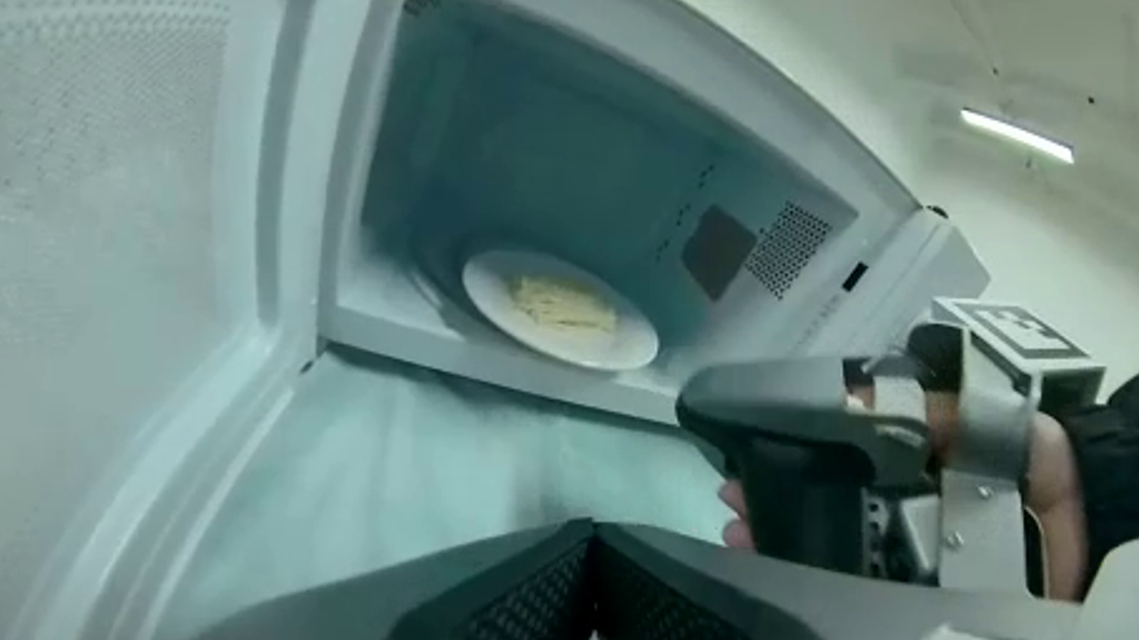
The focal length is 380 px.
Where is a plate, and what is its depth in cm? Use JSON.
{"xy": [487, 272], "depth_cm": 27.4}
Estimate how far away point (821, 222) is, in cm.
23.3
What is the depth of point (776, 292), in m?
0.259
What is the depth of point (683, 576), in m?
0.072
